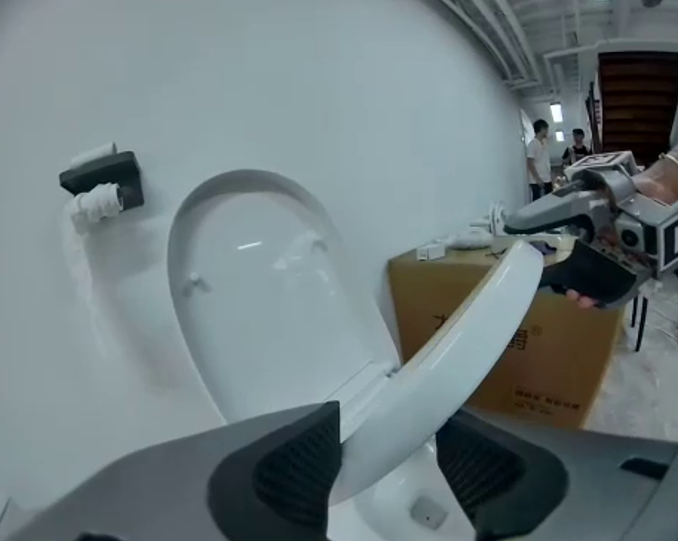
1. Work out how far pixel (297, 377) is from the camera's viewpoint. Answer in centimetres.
Approximately 41.3 centimetres.
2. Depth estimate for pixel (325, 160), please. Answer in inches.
About 28.8 inches from the camera.
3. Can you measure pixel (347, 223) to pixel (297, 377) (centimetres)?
The distance is about 54.7 centimetres.
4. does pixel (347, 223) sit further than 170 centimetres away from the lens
nope
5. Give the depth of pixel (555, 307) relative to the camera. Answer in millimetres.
It's 406 millimetres away.
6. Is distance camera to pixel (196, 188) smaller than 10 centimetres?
nope
